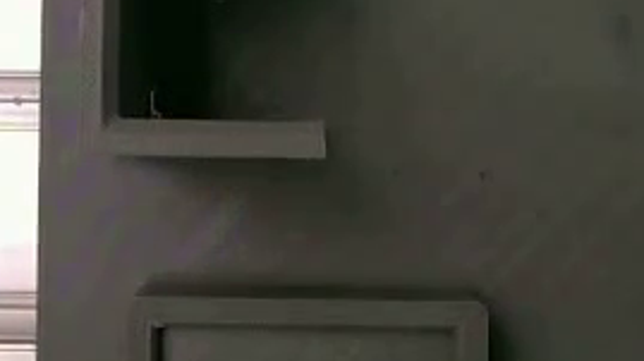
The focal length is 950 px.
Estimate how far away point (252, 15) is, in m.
0.166
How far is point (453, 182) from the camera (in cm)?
16.5
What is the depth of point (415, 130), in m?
0.165
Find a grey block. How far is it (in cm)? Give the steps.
Location: (274, 340)
Edge pixels: (134, 348), (486, 353)
Size in pixels = √((486 - 134)² + (353 - 348)²) = 352 px
Physical size ≈ 5.7 cm
Depth = focal length · physical size / size in pixels = 950 · 5.7 / 352 = 15.4 cm
